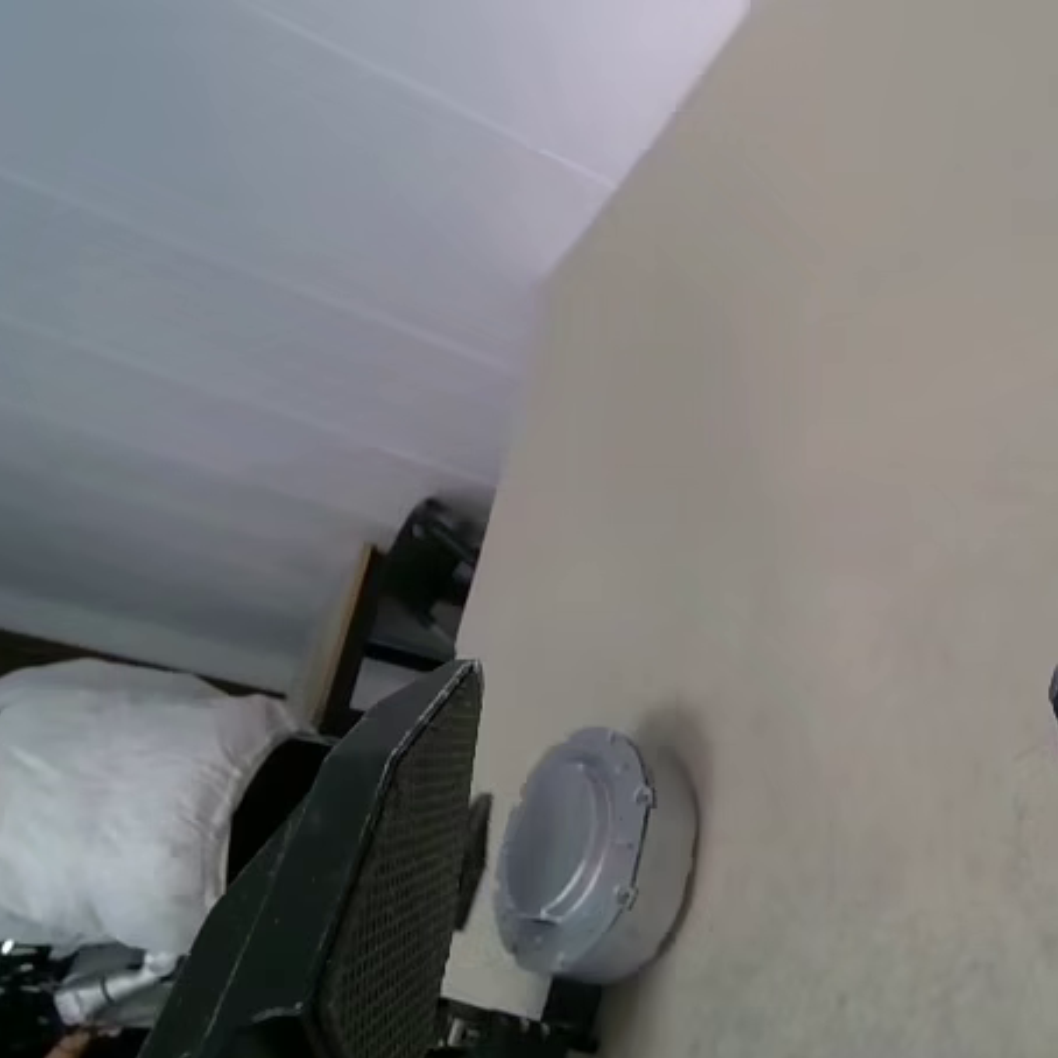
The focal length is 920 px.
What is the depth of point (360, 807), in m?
0.07
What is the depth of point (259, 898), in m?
0.07
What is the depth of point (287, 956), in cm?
6.3
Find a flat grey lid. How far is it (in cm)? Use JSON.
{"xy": [579, 851], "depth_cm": 30.6}
